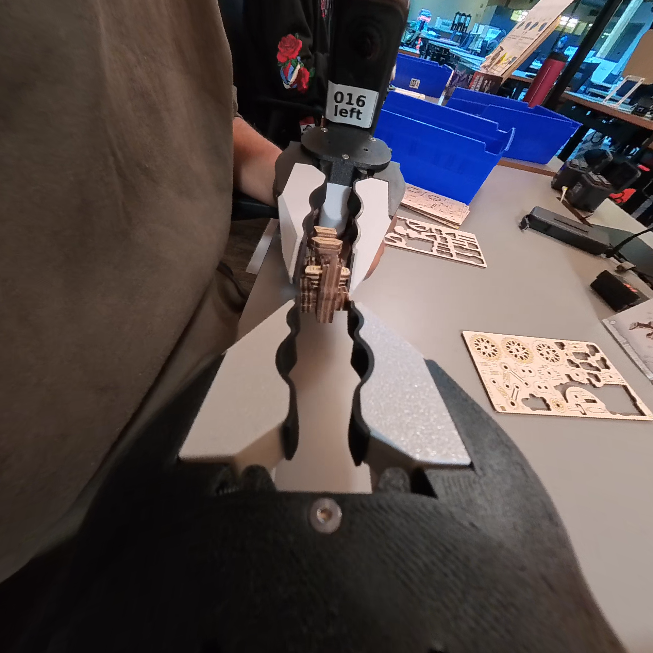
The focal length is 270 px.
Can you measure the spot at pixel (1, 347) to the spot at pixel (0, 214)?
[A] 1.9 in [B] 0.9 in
A
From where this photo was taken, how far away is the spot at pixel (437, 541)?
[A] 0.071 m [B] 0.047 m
B
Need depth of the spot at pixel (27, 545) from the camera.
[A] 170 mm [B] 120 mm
B
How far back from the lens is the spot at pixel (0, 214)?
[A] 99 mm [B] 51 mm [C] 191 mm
A
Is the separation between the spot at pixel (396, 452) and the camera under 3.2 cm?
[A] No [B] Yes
A
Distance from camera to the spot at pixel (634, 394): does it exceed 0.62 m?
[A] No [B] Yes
A
